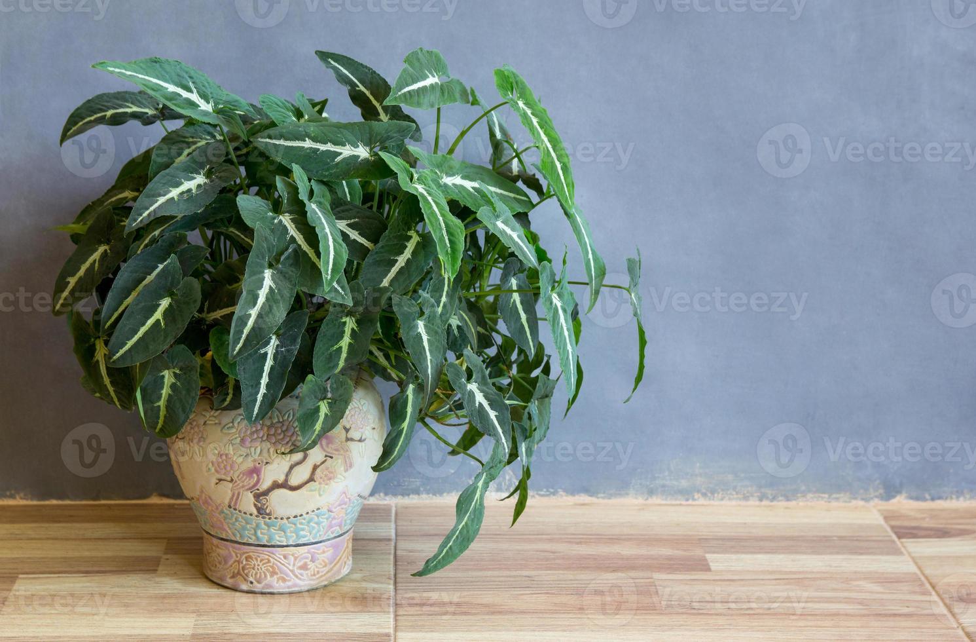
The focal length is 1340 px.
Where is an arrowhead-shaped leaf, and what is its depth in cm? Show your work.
Pixel: (270, 367)
Endpoints: (245, 418), (300, 310)
Size in pixels = √((300 - 245)² + (418 - 310)²) = 121 px
True size ≈ 11.7 cm
Depth = focal length · true size / size in pixels = 1340 · 11.7 / 121 = 129.6 cm
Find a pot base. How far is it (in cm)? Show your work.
Pixel: (275, 565)
Endpoints: (203, 565), (351, 563)
Size in pixels = √((351 - 203)² + (565 - 563)²) = 148 px
True size ≈ 16.2 cm
Depth = focal length · true size / size in pixels = 1340 · 16.2 / 148 = 146.7 cm
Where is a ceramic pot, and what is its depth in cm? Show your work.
Pixel: (277, 492)
Endpoints: (203, 534), (385, 433)
Size in pixels = √((385 - 203)² + (534 - 433)²) = 208 px
True size ≈ 21.9 cm
Depth = focal length · true size / size in pixels = 1340 · 21.9 / 208 = 141.1 cm
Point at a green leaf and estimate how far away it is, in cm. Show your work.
Pixel: (335, 147)
Endpoints: (254, 143), (401, 147)
Size in pixels = √((401 - 254)² + (147 - 143)²) = 147 px
True size ≈ 13.9 cm
Depth = focal length · true size / size in pixels = 1340 · 13.9 / 147 = 126.7 cm
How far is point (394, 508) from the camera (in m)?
1.703
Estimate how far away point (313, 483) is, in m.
1.401
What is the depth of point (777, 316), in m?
1.719
